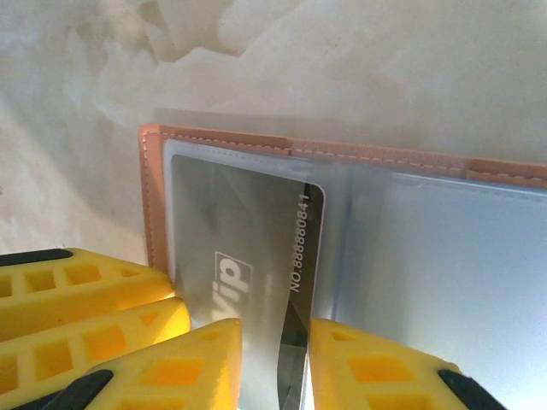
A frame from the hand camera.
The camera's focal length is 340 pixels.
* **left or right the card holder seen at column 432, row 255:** Right
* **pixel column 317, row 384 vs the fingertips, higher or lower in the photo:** Lower
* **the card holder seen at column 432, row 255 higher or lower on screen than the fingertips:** Higher
